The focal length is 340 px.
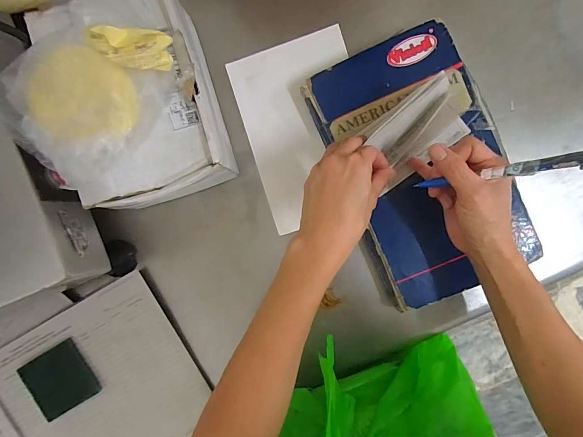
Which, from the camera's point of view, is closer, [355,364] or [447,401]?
[447,401]

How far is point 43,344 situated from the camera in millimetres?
421

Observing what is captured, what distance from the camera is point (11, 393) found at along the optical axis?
427mm

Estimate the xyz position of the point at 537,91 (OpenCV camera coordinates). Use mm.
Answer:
(270, -140, 374)

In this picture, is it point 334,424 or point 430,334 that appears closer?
point 334,424

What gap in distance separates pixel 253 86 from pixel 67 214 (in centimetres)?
24.5

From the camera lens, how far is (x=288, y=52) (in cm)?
39.4

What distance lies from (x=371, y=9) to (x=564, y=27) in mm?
215

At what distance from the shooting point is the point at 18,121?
29.8 centimetres

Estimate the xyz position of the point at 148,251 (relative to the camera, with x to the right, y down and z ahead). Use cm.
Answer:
(-17.5, 4.1, 42.4)

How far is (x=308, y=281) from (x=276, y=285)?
0.031 metres

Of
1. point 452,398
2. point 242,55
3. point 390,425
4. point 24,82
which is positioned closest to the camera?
point 24,82

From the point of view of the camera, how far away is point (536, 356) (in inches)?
11.34

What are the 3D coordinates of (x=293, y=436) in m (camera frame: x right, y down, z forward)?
(0.002, 0.211, 0.334)

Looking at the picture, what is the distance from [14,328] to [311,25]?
1.659 ft

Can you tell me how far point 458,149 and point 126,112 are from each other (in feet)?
0.968

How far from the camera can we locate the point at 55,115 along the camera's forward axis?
11.78 inches

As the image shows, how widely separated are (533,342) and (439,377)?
128 mm

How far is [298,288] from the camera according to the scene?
0.276m

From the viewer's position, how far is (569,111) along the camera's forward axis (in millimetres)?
373

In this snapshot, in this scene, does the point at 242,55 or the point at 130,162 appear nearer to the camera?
the point at 130,162

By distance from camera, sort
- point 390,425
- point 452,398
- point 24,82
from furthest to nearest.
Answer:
point 452,398, point 390,425, point 24,82

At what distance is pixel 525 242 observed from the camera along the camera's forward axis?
14.28 inches
